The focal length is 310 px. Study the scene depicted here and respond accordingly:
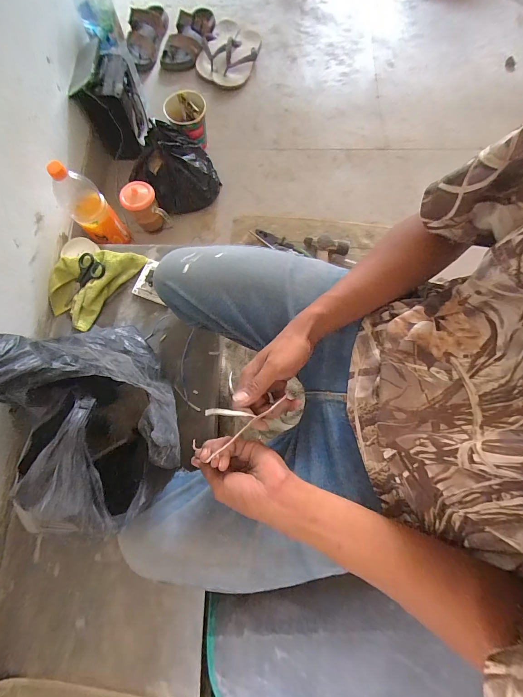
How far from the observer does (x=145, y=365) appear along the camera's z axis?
0.48 metres

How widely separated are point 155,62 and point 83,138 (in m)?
0.41

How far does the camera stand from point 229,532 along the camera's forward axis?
41.1 cm

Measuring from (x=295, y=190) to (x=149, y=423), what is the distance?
76.4 cm

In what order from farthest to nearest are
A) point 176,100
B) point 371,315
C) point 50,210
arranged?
point 176,100 → point 50,210 → point 371,315

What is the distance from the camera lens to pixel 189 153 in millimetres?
716

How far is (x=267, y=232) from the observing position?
781mm

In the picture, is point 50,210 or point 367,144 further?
point 367,144

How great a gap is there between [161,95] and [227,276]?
2.727 ft

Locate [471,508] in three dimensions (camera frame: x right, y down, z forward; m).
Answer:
(0.209, 0.158, 0.335)

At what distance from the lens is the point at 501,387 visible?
0.972 feet

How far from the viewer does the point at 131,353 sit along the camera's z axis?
527 mm

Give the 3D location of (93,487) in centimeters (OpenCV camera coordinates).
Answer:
(-16.3, 13.1, 29.8)

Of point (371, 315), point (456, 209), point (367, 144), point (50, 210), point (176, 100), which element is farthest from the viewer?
point (367, 144)

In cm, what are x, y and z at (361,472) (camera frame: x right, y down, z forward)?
(12.1, 14.9, 39.7)

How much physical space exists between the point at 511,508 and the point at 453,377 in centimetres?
12.4

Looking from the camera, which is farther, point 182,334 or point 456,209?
point 182,334

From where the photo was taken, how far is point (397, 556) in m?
0.32

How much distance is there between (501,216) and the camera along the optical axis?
0.936ft

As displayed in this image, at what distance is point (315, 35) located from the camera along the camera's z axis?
35.42 inches

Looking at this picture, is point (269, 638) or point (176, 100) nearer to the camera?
point (269, 638)

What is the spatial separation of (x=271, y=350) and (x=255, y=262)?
0.17m

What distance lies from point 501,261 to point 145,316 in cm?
59.2
